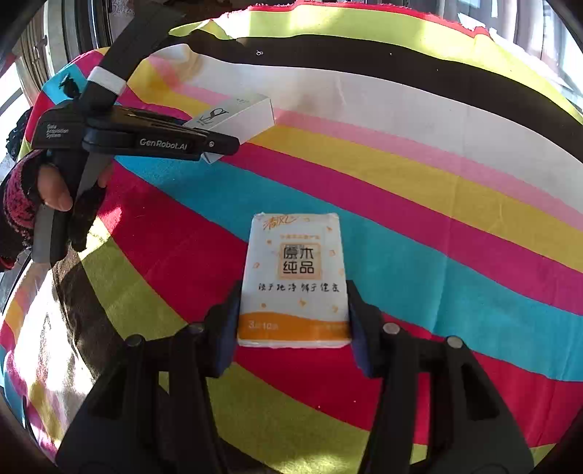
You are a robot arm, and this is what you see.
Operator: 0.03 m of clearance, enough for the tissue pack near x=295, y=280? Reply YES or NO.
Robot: NO
